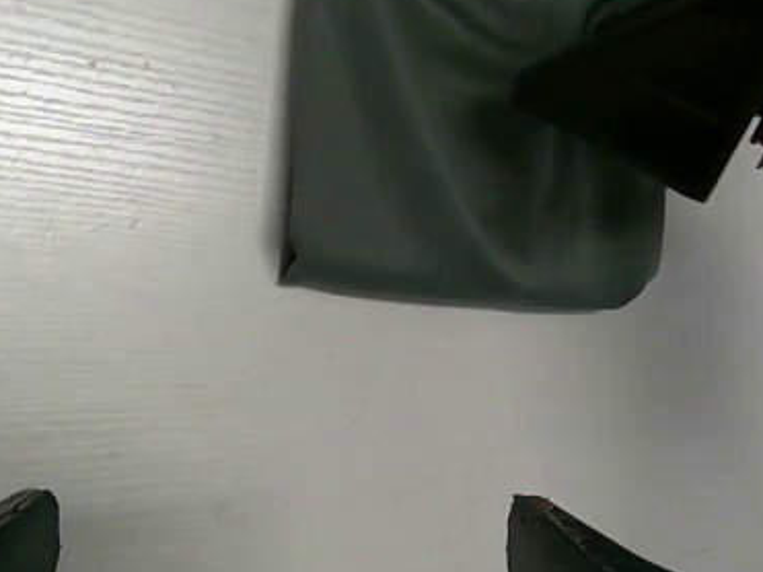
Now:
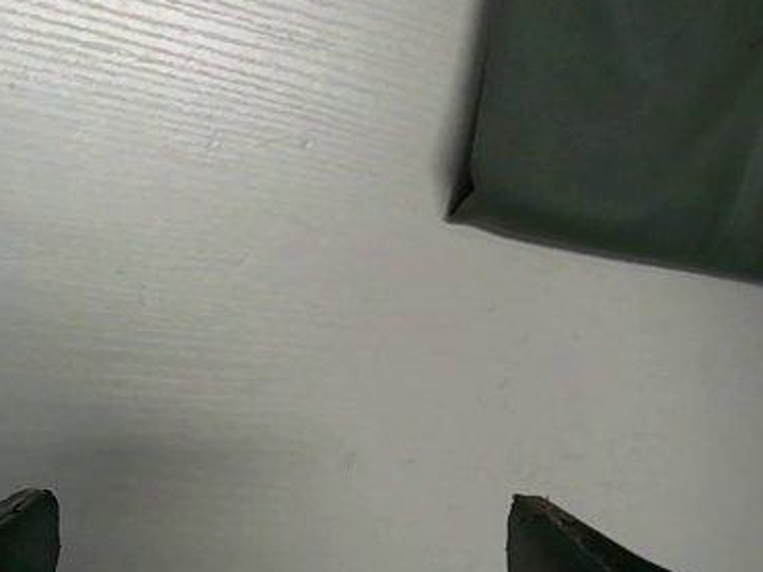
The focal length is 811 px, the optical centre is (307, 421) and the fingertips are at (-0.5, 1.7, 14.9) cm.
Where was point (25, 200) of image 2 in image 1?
out of view
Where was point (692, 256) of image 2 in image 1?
[504, 295]
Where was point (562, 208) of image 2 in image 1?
[381, 263]
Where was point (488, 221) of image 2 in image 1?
[317, 281]
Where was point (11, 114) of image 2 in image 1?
out of view
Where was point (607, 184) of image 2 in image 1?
[419, 238]
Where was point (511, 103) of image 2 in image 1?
[321, 174]
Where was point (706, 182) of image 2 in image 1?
[506, 229]
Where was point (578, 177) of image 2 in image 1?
[392, 235]
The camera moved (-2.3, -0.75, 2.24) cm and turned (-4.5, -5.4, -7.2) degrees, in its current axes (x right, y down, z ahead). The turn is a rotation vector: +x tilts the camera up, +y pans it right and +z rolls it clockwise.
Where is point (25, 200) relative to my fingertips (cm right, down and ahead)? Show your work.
In image 1: out of view, so can't triangulate
Depth by eye ≈ 24.2 cm
Right of the camera = (x - centre x) * depth / focal length = (25 - 307) * 24.2 / 811 = -8.4 cm
Down from the camera = (y - centre y) * depth / focal length = (200 - 421) * 24.2 / 811 = -6.6 cm
From the fingertips = (right, down, depth) - fingertips = (-8.4, -6.6, 24.2) - (-0.5, 1.7, 14.9) = (-7.9, -8.3, 9.3) cm
Between the fingers? no
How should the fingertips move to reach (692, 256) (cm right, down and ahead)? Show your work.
In image 1: (504, 295)
Lens distortion: small
Without the rotation = (504, 295) rotated by (4.5, 5.4, 7.2) degrees = (610, 256)
Disparity in x = 610 - 692 = -82 px
Pixels from centre = 610 - 307 = 303 px
Depth = (focal length * move right - pixels from centre * move ahead) / disparity = (811 * (-2.3) - 303 * 2.24) / (-82) = (-1865.3 - 678.72) / (-82) = -2544.02 / (-82) = 31.0 cm
Right of the camera ≈ 14.9 cm
Down from the camera ≈ -6.4 cm
From the fingertips = (right, down, depth) - fingertips = (14.9, -6.4, 31.0) - (-0.5, 1.7, 14.9) = (15.4, -8.1, 16.1) cm
Between the fingers? no
